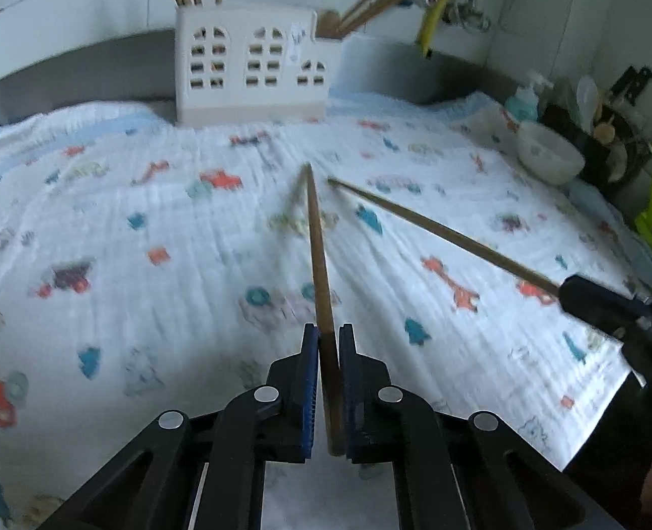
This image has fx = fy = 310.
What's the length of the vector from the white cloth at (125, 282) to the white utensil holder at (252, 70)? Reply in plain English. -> ~255 millimetres
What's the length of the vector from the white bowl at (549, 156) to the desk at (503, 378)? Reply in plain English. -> ~360 millimetres
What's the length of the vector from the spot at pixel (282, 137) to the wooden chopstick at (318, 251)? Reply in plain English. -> ~197 millimetres
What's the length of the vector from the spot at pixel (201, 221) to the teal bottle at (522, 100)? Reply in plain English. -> ~554 millimetres
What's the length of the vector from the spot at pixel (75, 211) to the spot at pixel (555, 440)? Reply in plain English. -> ~375 millimetres
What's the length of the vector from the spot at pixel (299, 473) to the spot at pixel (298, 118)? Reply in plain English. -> ~365 millimetres
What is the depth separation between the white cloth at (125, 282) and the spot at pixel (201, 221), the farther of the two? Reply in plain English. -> The spot at pixel (201, 221) is farther by 44 millimetres.
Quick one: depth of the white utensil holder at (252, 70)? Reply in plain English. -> The depth is 282 millimetres.
